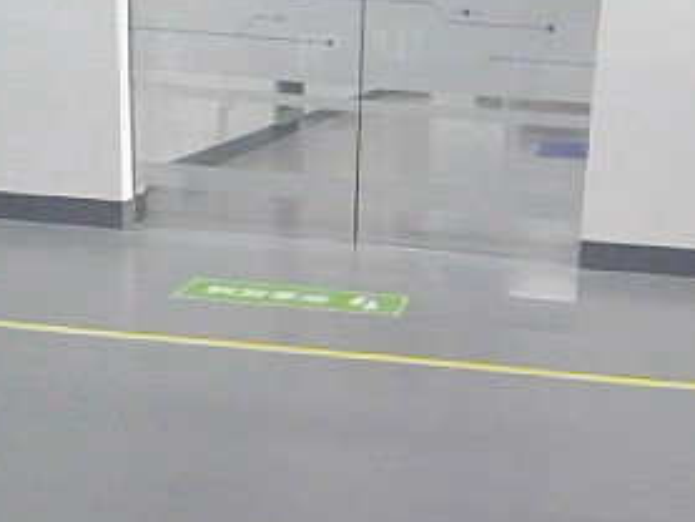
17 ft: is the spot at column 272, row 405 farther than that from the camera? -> nope
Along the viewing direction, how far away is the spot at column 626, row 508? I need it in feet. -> 8.0
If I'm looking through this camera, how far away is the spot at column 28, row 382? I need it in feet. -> 10.4
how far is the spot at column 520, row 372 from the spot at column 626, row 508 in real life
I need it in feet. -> 3.0
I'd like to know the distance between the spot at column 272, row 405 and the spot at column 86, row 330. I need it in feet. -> 2.7
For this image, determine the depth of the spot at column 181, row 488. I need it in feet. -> 8.3
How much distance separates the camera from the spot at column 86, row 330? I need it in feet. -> 11.9
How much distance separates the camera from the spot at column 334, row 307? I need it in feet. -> 12.9
